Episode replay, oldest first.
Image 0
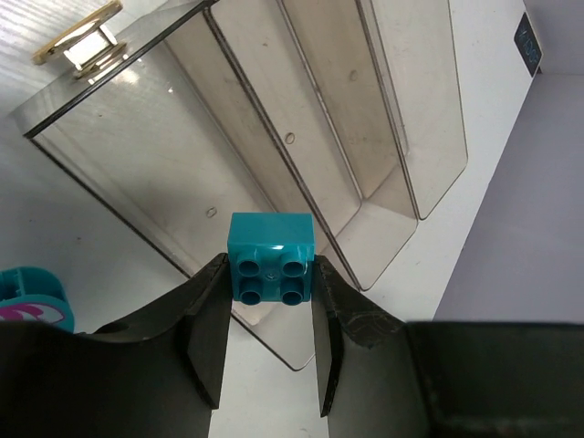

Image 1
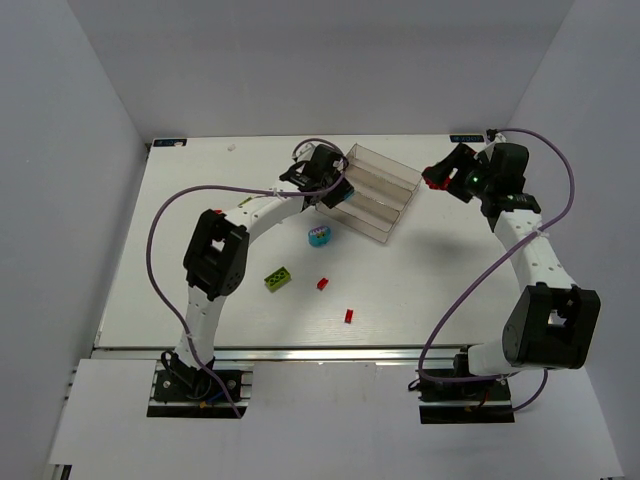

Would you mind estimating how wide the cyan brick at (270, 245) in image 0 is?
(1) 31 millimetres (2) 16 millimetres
1
